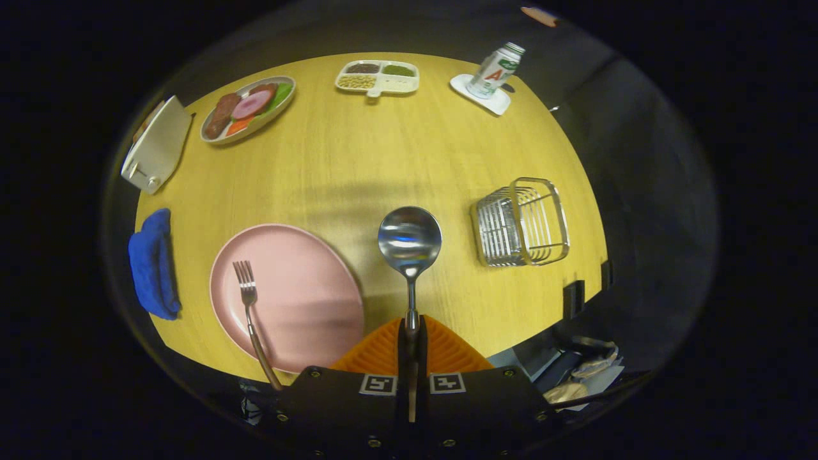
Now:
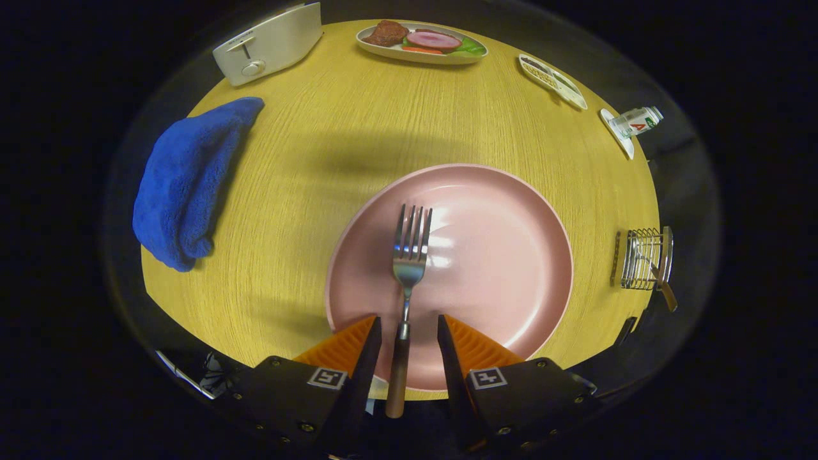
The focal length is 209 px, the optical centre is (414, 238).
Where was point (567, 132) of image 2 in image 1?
[379, 133]
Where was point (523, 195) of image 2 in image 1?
[295, 230]
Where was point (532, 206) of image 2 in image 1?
[305, 235]
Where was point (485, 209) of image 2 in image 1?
[279, 248]
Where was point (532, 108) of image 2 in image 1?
[334, 131]
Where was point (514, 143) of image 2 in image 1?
[305, 180]
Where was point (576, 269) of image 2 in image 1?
hidden
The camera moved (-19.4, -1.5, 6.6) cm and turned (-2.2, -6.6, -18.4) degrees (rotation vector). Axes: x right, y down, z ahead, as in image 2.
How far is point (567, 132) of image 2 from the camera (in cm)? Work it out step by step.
In image 1: (379, 133)
Lens distortion: too large to triangulate
Depth by eye: about 21.6 cm
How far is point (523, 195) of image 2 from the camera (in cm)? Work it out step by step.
In image 1: (295, 230)
Lens distortion: too large to triangulate
Depth by eye: about 16.0 cm
